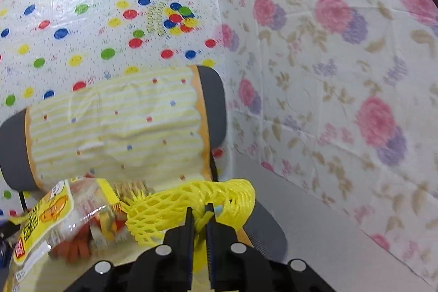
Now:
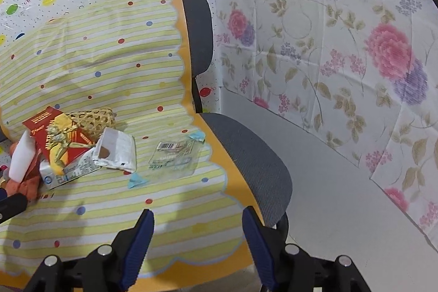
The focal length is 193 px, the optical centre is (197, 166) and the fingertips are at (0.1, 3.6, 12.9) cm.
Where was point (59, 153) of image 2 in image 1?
[108, 222]
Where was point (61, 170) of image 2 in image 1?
[111, 236]
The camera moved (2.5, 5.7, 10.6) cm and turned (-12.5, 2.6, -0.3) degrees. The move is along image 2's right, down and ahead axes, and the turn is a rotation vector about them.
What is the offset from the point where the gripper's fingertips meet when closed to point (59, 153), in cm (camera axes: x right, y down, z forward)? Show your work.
Same point in image 1: (108, 222)
Lens distortion: too large to triangulate
Estimated depth: about 25.2 cm
Right of the camera: about -22.1 cm
Down from the camera: about -2.1 cm
From the fingertips = (right, down, depth) - fingertips = (-22.1, -2.1, 25.2) - (0.1, 3.6, 12.9) = (-22.2, -5.7, 12.3) cm
Between the fingers? no
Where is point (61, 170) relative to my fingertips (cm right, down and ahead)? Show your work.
Same point in image 1: (111, 236)
Lens distortion: too large to triangulate
Estimated depth: about 24.0 cm
Right of the camera: about -20.6 cm
Down from the camera: about 0.6 cm
From the fingertips = (right, down, depth) - fingertips = (-20.6, 0.6, 24.0) - (0.1, 3.6, 12.9) = (-20.7, -3.0, 11.1) cm
Between the fingers? no
